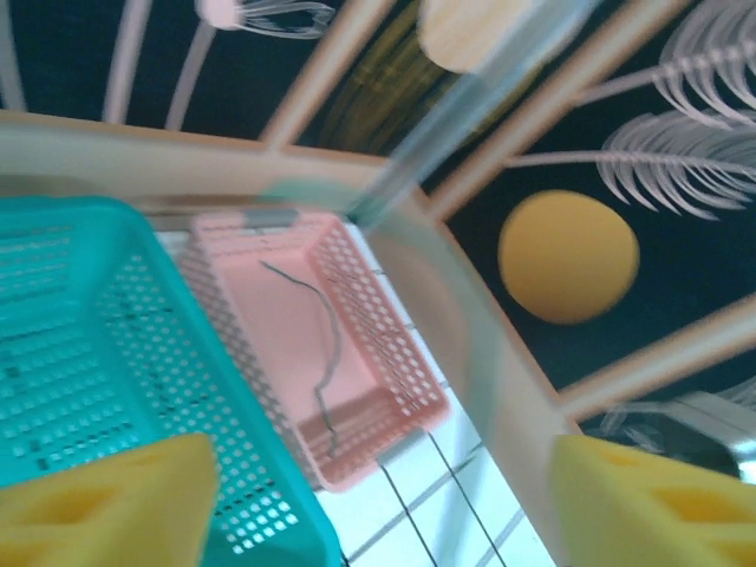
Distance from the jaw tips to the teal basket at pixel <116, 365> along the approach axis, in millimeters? Along where the gripper points, the separation between its tips and the teal basket at pixel <116, 365> is 264mm.
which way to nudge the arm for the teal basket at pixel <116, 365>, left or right With respect to the fingers, the teal basket at pixel <116, 365> is located on the left.
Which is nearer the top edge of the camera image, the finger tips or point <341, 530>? The finger tips are nearer the top of the camera image than point <341, 530>.
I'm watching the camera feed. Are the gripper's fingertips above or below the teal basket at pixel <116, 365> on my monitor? In the photo, the gripper's fingertips are below the teal basket at pixel <116, 365>.
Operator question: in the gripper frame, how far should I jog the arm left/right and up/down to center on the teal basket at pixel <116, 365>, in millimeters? To line the gripper up with the teal basket at pixel <116, 365> in its own frame, it should move 231mm to the left and 171mm down.
